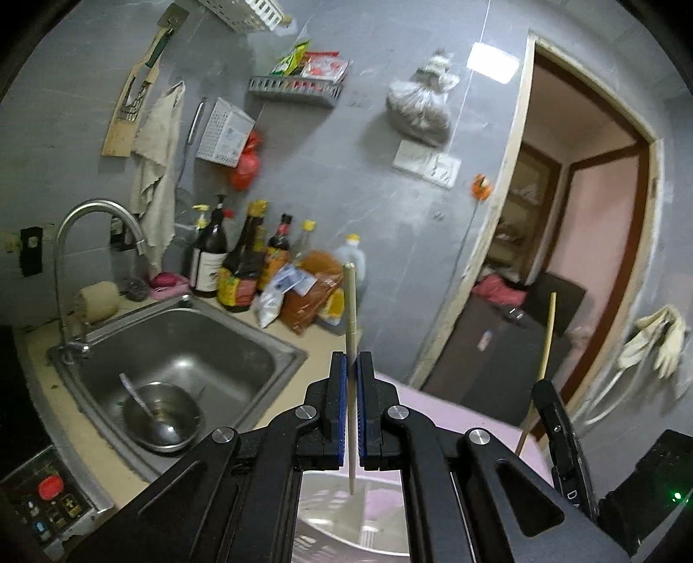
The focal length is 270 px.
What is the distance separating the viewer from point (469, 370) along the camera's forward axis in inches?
47.62

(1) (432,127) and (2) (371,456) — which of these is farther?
(1) (432,127)

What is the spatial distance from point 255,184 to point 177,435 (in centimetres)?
70.7

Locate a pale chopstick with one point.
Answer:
(350, 303)

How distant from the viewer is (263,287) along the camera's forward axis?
26.68 inches

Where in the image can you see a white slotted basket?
[347, 524]

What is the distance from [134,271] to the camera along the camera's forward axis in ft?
1.587

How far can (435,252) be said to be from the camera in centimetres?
68.8

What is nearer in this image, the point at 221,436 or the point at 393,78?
the point at 221,436

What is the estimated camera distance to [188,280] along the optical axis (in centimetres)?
62.5

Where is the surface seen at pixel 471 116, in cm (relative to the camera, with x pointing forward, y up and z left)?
(56.7, 49.4, -34.7)

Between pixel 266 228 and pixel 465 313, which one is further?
pixel 465 313

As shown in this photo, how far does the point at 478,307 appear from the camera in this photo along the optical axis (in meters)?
1.356

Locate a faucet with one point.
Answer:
(99, 203)

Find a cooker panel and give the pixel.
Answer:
[48,498]

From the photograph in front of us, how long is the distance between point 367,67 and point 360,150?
0.969 feet

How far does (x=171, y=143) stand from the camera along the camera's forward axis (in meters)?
0.394

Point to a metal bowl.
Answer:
[173, 438]

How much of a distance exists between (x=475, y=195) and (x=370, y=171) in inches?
11.49

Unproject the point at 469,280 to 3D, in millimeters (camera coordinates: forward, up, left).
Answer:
(702, 33, -345)

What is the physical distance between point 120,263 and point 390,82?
2.785 ft

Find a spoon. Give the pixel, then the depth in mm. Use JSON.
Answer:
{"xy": [139, 396], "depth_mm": 376}

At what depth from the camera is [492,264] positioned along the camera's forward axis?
5.908 ft
